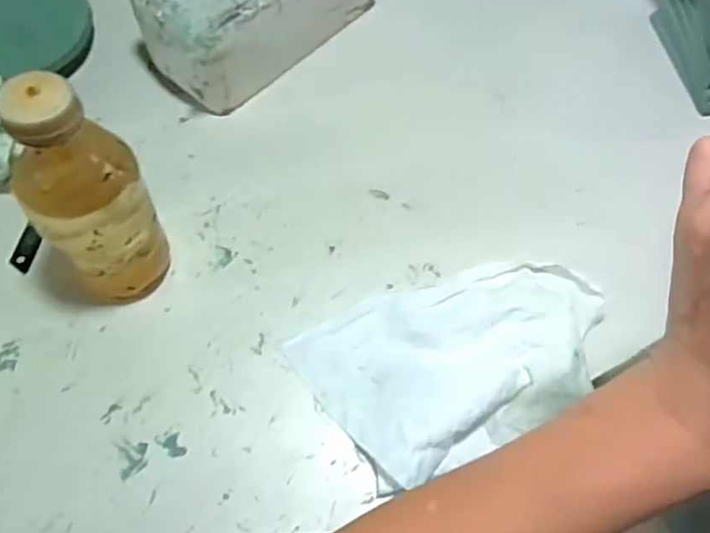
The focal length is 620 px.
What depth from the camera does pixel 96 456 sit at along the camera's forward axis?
0.49 metres

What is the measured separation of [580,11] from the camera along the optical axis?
27.75 inches

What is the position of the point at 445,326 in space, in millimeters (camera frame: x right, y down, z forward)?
(74, 47, 502)

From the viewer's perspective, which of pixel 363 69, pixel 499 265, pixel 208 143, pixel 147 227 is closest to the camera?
pixel 147 227

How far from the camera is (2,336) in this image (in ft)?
1.72

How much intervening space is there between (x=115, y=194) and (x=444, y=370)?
0.865ft

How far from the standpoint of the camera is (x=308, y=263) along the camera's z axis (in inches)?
21.85

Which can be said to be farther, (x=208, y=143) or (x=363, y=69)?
(x=363, y=69)

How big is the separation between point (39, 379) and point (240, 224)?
0.616ft

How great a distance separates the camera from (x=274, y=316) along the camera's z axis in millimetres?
536

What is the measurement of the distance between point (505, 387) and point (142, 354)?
285 millimetres

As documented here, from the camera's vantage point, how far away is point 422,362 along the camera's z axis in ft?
1.62

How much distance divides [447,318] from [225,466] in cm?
19.7

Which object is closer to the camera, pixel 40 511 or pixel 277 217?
pixel 40 511

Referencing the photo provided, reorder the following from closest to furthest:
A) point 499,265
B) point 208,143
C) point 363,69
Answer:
point 499,265
point 208,143
point 363,69

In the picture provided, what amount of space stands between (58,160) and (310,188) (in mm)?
235

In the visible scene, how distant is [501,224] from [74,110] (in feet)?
1.18

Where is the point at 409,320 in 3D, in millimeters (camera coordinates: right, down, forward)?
(47, 43, 514)

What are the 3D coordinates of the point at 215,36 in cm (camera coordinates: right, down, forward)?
(-11.6, -19.4, 52.7)

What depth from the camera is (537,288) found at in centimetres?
51.7

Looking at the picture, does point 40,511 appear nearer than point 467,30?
Yes

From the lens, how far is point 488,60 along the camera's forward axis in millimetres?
698

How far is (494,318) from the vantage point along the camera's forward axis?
0.50m
